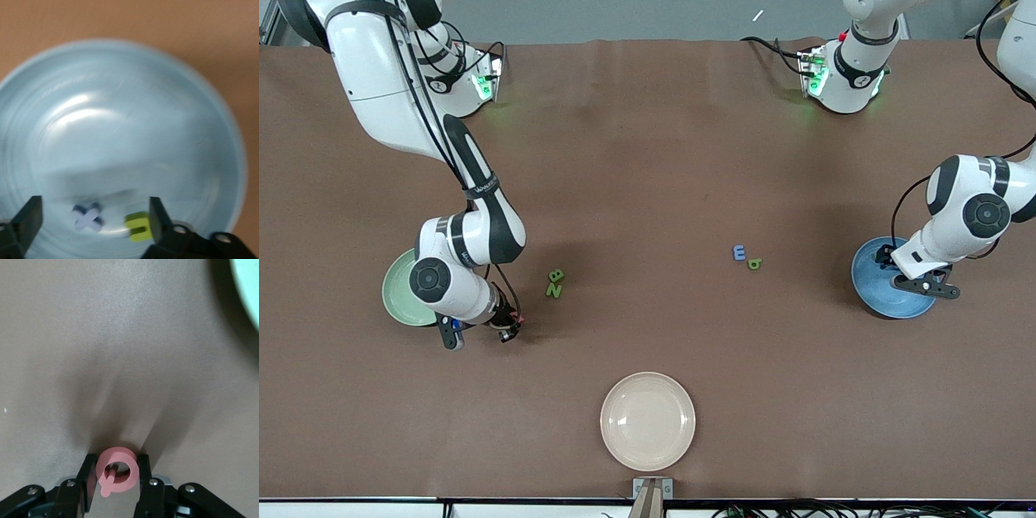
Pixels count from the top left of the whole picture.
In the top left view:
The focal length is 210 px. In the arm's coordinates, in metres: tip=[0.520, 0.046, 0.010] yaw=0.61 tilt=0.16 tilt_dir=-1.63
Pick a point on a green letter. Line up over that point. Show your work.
Green letter: pixel (138, 226)
Spot straight below the gripper: (98, 201)
Offset right in the image ~ 0.034 m
Offset up in the image ~ -0.019 m
Image right, in the arm's axes = (cos(yaw), sin(yaw)) = (cos(0.61), sin(0.61)) = (0.820, 0.573)
Image up, in the arm's axes = (-sin(yaw), cos(yaw)) = (-0.573, 0.820)
Move = offset right * image right + offset up * image up = 0.034 * (0.820, 0.573) + (-0.019) * (-0.573, 0.820) = (0.039, 0.004) m
Goal = tip + move = (0.520, 0.046) + (0.039, 0.004) = (0.559, 0.050) m
Distance to move = sqrt(0.039**2 + 0.004**2) = 0.039 m
Lined up before the move (within 0.02 m)? 0.039 >= 0.02, so no
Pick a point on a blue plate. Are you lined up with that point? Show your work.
Blue plate: pixel (107, 108)
Spot straight below the gripper: (98, 201)
Offset right in the image ~ 0.009 m
Offset up in the image ~ 0.079 m
Image right, in the arm's axes = (cos(yaw), sin(yaw)) = (cos(0.61), sin(0.61)) = (0.820, 0.573)
Image up, in the arm's axes = (-sin(yaw), cos(yaw)) = (-0.573, 0.820)
Move = offset right * image right + offset up * image up = 0.009 * (0.820, 0.573) + 0.079 * (-0.573, 0.820) = (-0.038, 0.070) m
Goal = tip + move = (0.520, 0.046) + (-0.038, 0.070) = (0.482, 0.116) m
Distance to move = sqrt((-0.038)**2 + 0.070**2) = 0.080 m
Lined up (within 0.02 m)? 0.080 >= 0.02, so no
